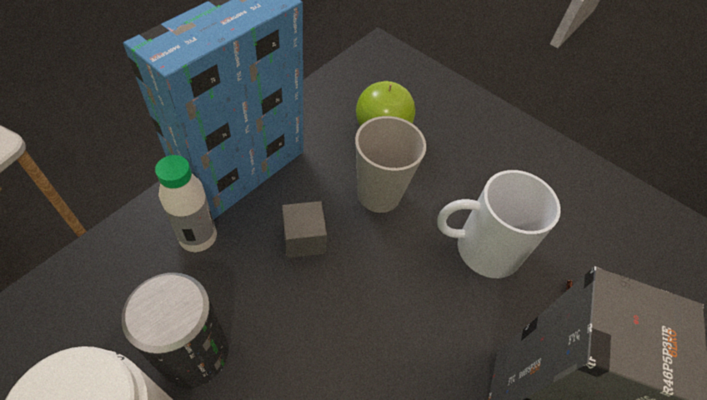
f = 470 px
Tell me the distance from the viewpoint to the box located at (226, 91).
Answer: 440 mm from the camera.
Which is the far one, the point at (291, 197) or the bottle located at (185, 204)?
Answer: The point at (291, 197) lies farther out.
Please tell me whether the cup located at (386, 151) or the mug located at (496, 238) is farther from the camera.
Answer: The cup is further.
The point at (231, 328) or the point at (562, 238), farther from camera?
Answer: The point at (562, 238), by depth.
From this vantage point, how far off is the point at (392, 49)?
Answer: About 763 mm.
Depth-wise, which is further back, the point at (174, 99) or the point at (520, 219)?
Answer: That's the point at (520, 219).
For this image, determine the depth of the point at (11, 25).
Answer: It's about 2056 mm away.
